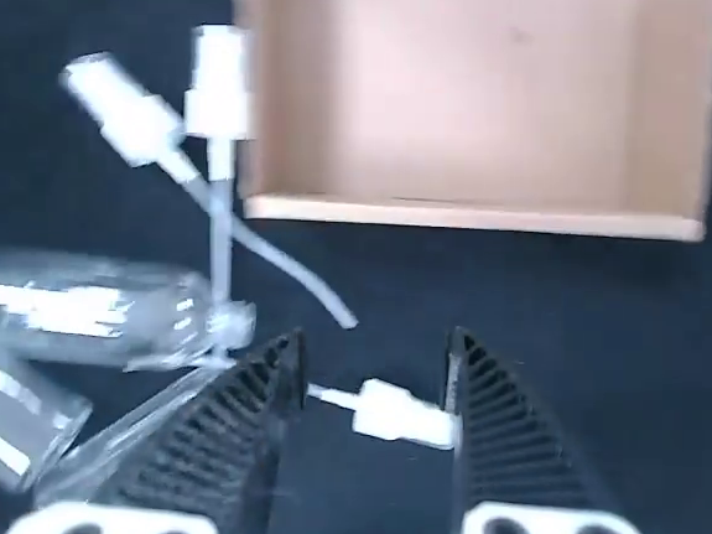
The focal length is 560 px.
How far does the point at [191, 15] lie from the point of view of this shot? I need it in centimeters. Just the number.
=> 22.5
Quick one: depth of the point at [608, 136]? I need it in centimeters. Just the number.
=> 23.6
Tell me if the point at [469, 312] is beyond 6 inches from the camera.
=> Yes.
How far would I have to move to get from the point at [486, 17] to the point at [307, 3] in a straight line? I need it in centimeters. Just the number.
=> 7.3
